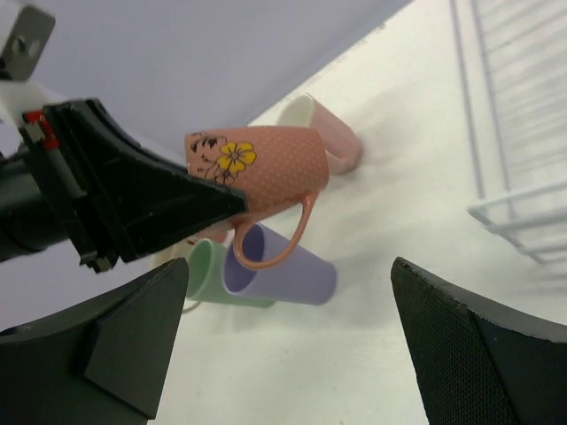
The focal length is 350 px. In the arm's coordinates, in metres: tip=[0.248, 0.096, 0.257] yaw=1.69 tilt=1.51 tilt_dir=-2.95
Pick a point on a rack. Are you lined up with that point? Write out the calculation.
Rack: pixel (520, 34)
Where the gripper would land, going straight down: (513, 349)
Gap right in the image ≈ 0.116 m
Gap up in the image ≈ 0.305 m
Image right, in the arm's axes = (cos(yaw), sin(yaw)) = (cos(1.69), sin(1.69)) = (-0.119, 0.993)
Image up, in the arm's axes = (-sin(yaw), cos(yaw)) = (-0.993, -0.119)
Move = gap right × image right + gap up × image up = 0.116 × (-0.119, 0.993) + 0.305 × (-0.993, -0.119) = (-0.317, 0.079) m
Target = tip + move = (0.248, 0.096) + (-0.317, 0.079) = (-0.069, 0.175) m
Distance to move = √((-0.317)² + 0.079²) = 0.327 m
Lined up (within 0.02 m)? 0.327 ≥ 0.02, so no
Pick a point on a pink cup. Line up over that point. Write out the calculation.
Pink cup: pixel (331, 126)
Where the gripper would land, going straight down: (513, 349)
Gap right in the image ≈ -0.092 m
Gap up in the image ≈ 0.277 m
Image right, in the arm's axes = (cos(yaw), sin(yaw)) = (cos(1.69), sin(1.69)) = (-0.119, 0.993)
Image up, in the arm's axes = (-sin(yaw), cos(yaw)) = (-0.993, -0.119)
Move = gap right × image right + gap up × image up = -0.092 × (-0.119, 0.993) + 0.277 × (-0.993, -0.119) = (-0.264, -0.124) m
Target = tip + move = (0.248, 0.096) + (-0.264, -0.124) = (-0.016, -0.028) m
Distance to move = √((-0.264)² + (-0.124)²) = 0.292 m
Lined up to begin with (within 0.02 m)? 0.292 ≥ 0.02, so no
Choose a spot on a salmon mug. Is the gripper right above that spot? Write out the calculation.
Salmon mug: pixel (275, 163)
Where the gripper would land, going straight down: (513, 349)
Gap right in the image ≈ -0.045 m
Gap up in the image ≈ 0.103 m
Image right, in the arm's axes = (cos(yaw), sin(yaw)) = (cos(1.69), sin(1.69)) = (-0.119, 0.993)
Image up, in the arm's axes = (-sin(yaw), cos(yaw)) = (-0.993, -0.119)
Move = gap right × image right + gap up × image up = -0.045 × (-0.119, 0.993) + 0.103 × (-0.993, -0.119) = (-0.097, -0.057) m
Target = tip + move = (0.248, 0.096) + (-0.097, -0.057) = (0.151, 0.039) m
Distance to move = √((-0.097)² + (-0.057)²) = 0.113 m
Lined up (within 0.02 m)? 0.113 ≥ 0.02, so no
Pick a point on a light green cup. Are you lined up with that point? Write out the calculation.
Light green cup: pixel (207, 291)
Where the gripper would land, going straight down: (513, 349)
Gap right in the image ≈ -0.294 m
Gap up in the image ≈ 0.107 m
Image right, in the arm's axes = (cos(yaw), sin(yaw)) = (cos(1.69), sin(1.69)) = (-0.119, 0.993)
Image up, in the arm's axes = (-sin(yaw), cos(yaw)) = (-0.993, -0.119)
Move = gap right × image right + gap up × image up = -0.294 × (-0.119, 0.993) + 0.107 × (-0.993, -0.119) = (-0.071, -0.305) m
Target = tip + move = (0.248, 0.096) + (-0.071, -0.305) = (0.177, -0.209) m
Distance to move = √((-0.071)² + (-0.305)²) = 0.313 m
Lined up (within 0.02 m)? 0.313 ≥ 0.02, so no
